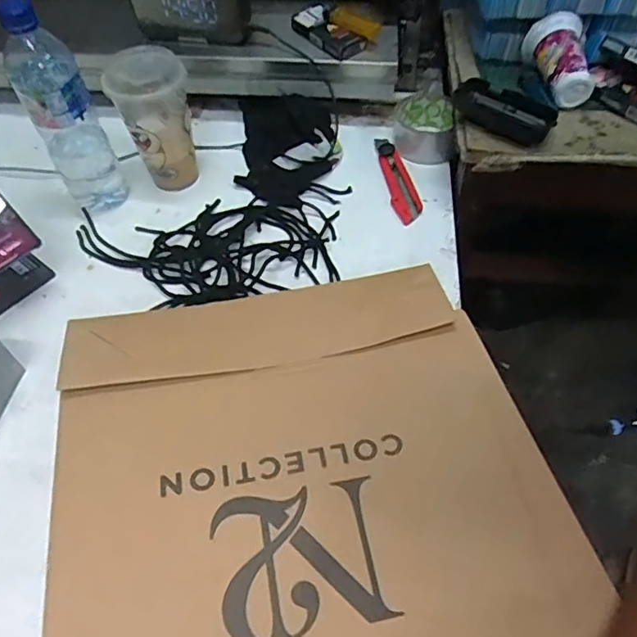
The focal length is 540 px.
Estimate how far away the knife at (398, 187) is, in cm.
68.4
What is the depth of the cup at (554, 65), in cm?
63.6
